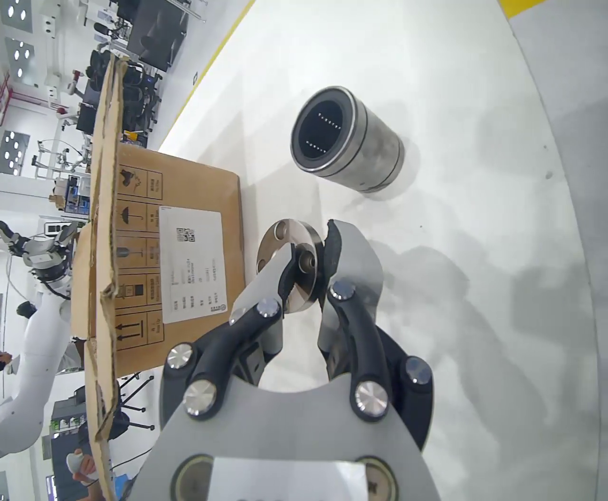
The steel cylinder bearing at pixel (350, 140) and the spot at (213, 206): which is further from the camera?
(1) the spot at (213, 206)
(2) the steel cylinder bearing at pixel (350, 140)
1
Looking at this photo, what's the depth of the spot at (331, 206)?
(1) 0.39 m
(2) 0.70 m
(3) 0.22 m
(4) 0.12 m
3
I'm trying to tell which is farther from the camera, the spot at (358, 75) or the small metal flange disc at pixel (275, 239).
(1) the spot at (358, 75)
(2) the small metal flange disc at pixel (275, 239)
1
